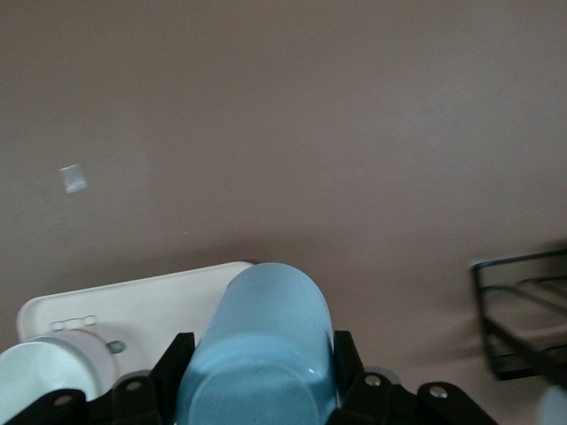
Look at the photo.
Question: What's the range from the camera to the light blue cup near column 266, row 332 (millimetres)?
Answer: It's 127 millimetres away.

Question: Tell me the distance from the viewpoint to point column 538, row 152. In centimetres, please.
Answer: Somewhere near 36.5 centimetres.

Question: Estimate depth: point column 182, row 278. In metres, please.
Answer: The depth is 0.400 metres.

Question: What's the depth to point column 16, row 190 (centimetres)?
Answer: Roughly 40.7 centimetres.

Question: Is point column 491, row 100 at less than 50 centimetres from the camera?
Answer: yes

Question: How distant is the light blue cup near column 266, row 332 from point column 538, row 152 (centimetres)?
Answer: 38.2 centimetres or so.

